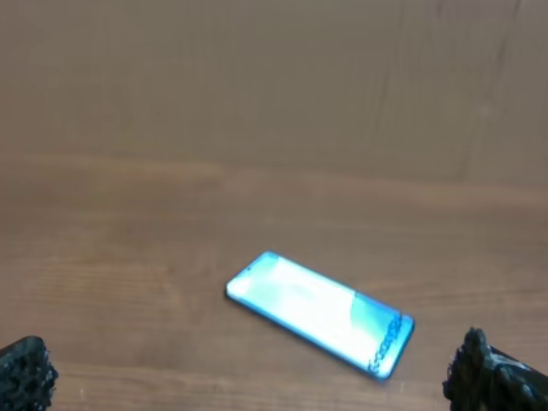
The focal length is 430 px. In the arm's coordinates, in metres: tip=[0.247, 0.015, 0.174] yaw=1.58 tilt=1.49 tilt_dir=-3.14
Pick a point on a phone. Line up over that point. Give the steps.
Phone: pixel (360, 329)
Where the gripper would land: below the image
Error right in the image ≈ 0.101 m
Error up in the image ≈ 0.193 m
Image right, in the arm's axes = (cos(yaw), sin(yaw)) = (cos(1.58), sin(1.58)) = (-0.009, 1.000)
Image up, in the arm's axes = (-sin(yaw), cos(yaw)) = (-1.000, -0.009)
Move = error right × image right + error up × image up = 0.101 × (-0.009, 1.000) + 0.193 × (-1.000, -0.009) = (-0.194, 0.099) m
Goal = tip + move = (0.247, 0.015) + (-0.194, 0.099) = (0.053, 0.114) m
Distance to move = √((-0.194)² + 0.099²) = 0.218 m
Lined up to begin with (within 0.02 m)? 0.218 ≥ 0.02, so no
